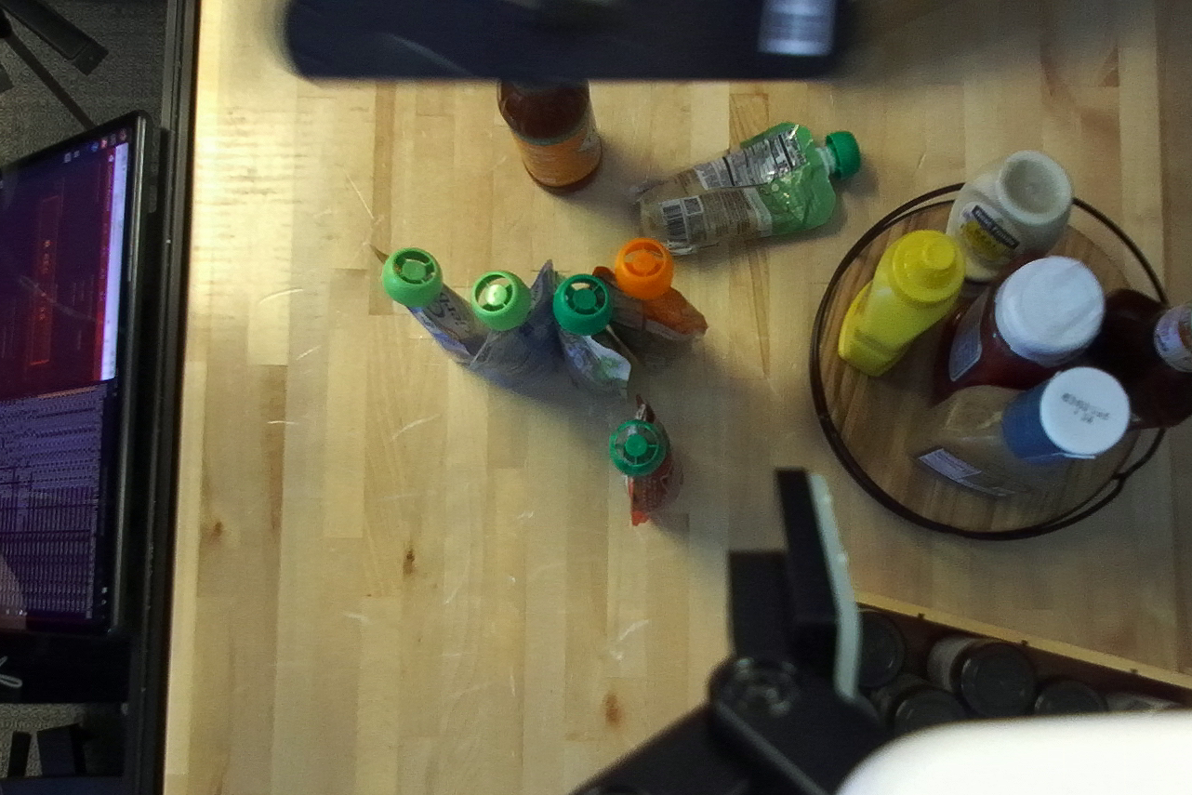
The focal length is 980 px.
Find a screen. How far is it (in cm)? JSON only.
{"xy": [51, 373], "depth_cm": 70.9}
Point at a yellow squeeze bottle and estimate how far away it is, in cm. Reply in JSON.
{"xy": [897, 308], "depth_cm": 55.5}
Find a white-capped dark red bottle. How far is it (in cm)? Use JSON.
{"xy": [1047, 312], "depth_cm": 51.3}
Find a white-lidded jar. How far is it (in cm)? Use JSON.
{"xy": [990, 223], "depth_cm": 55.6}
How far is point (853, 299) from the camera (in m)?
0.666
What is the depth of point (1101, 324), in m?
0.512
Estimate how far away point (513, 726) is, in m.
0.667
